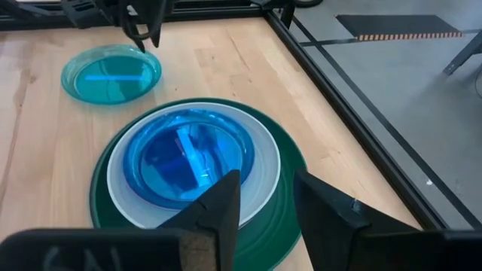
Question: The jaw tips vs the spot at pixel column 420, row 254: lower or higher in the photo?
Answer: higher

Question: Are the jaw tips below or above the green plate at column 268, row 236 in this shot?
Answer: above

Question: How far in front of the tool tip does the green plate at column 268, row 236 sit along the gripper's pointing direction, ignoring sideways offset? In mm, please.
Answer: 106

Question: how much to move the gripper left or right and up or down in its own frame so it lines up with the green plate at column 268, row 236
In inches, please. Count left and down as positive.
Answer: -0.6, 5.1

